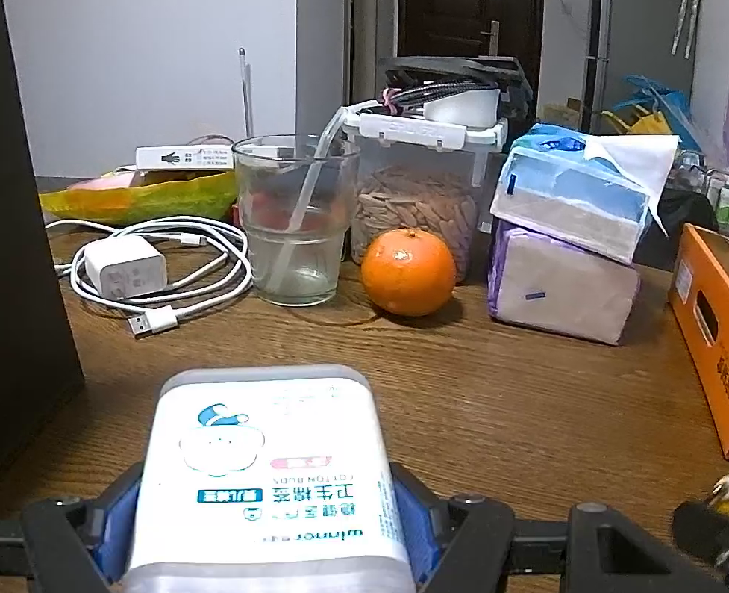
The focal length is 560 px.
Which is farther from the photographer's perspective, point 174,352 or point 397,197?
point 397,197

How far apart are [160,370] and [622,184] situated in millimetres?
308

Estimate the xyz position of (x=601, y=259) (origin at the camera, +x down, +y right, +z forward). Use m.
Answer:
(-0.026, 0.158, 0.347)

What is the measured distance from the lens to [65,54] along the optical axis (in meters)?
2.61

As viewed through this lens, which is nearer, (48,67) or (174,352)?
(174,352)

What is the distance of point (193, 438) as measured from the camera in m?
0.12

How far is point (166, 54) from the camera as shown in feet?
8.27

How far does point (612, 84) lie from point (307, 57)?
1.55 meters

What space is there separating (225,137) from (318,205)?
2.50 meters

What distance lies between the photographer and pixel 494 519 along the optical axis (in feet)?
0.31

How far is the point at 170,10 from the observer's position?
2410 millimetres

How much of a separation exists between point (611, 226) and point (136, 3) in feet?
9.35

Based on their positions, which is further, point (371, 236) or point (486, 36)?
point (486, 36)

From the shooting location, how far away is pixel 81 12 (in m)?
2.48

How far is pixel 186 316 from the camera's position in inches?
13.99

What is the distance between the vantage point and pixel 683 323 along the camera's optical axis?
395 mm

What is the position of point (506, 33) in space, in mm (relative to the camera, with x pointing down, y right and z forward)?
(-2109, 1210, 4079)

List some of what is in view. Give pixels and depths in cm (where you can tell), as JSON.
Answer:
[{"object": "food container", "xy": [422, 190], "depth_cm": 40.7}, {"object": "white cotton-bud box", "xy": [266, 474], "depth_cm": 11.4}, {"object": "glass", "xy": [295, 227]}]
